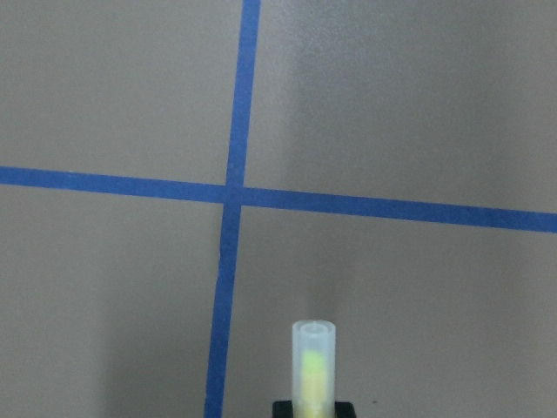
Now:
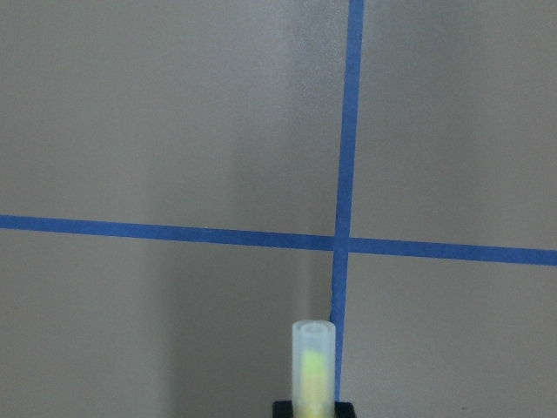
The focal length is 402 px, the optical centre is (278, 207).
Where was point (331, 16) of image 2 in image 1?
out of view
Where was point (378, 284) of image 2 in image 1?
[274, 244]
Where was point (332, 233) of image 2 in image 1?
[223, 181]
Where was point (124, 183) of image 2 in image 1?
out of view
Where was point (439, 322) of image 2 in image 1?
[346, 292]
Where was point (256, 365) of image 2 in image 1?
[125, 340]
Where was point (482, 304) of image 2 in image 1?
[397, 271]
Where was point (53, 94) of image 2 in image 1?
out of view
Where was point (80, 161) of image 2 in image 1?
out of view
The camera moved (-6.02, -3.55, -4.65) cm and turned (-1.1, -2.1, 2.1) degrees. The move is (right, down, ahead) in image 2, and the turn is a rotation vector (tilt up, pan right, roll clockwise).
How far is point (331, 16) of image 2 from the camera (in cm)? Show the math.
Same point in image 1: out of view, so can't triangulate
Depth ≈ 27.2 cm
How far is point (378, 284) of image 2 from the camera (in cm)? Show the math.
Same point in image 1: (274, 244)
Lens distortion: small
Corrected for the turn = (274, 244) rotated by (1.1, 2.1, -2.1) degrees = (290, 236)
Shift in x = 290 - 378 = -88 px
Pixels from centre = 290 - 278 = 12 px
Depth = (focal length · move right - pixels from centre · move ahead) / shift = (402 · (-6.02) - 12 · (-4.65)) / (-88) = (-2420.04 - (-55.8)) / (-88) = -2364.24 / (-88) = 26.9 cm
